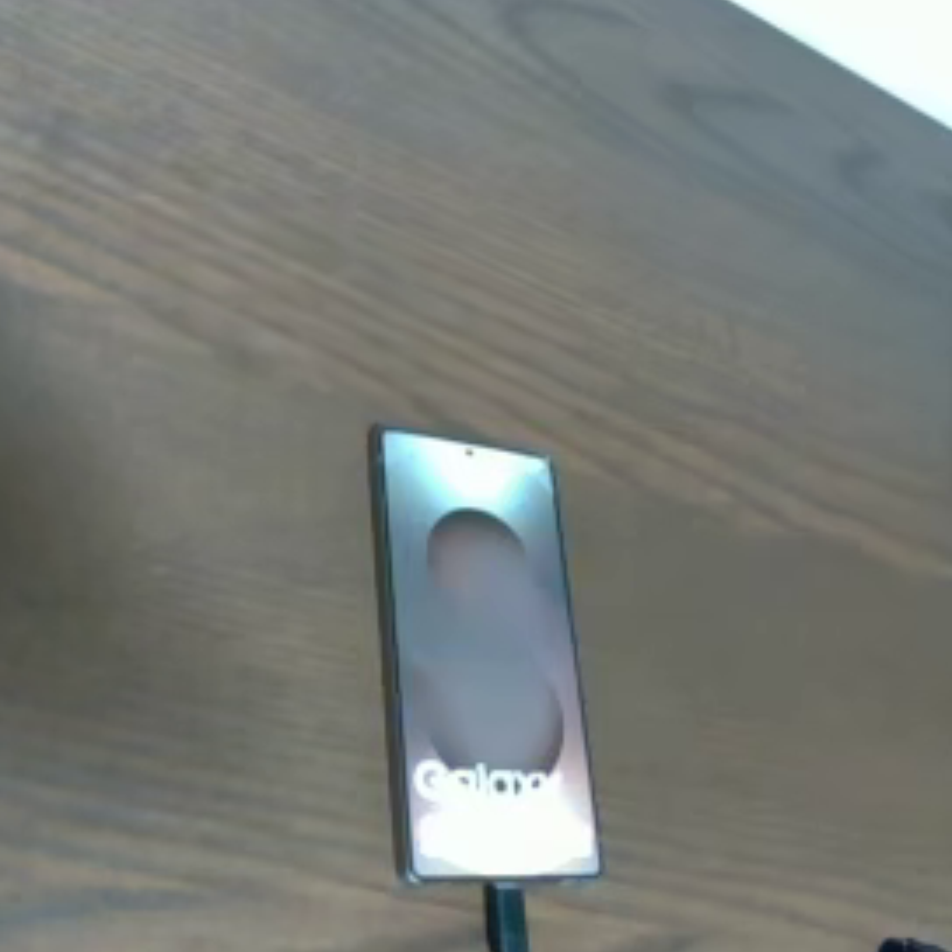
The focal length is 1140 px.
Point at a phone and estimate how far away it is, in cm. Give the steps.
Pixel: (470, 561)
Opposite edges: (468, 442), (501, 879)
Size in pixels = sqrt((501 - 468)**2 + (879 - 442)**2) = 438 px
Real size ~ 15.9 cm
Depth = focal length * real size / size in pixels = 1140 * 15.9 / 438 = 41.4 cm
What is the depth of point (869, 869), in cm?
46.9
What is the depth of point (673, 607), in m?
0.463
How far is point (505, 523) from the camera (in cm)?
42.5
